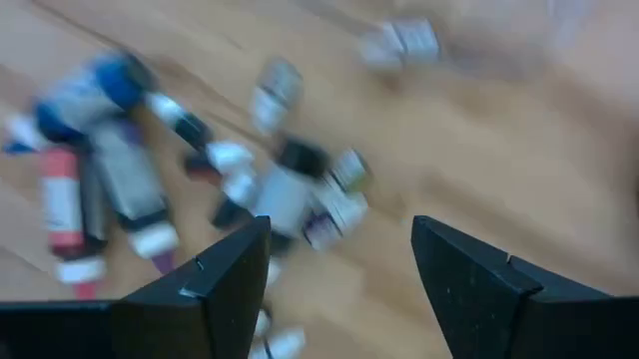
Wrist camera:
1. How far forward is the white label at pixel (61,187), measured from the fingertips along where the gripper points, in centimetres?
10.6 cm
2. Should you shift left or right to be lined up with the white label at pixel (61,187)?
Left
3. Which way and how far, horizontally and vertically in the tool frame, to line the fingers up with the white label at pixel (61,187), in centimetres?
Left: 18.5 cm; down: 2.6 cm
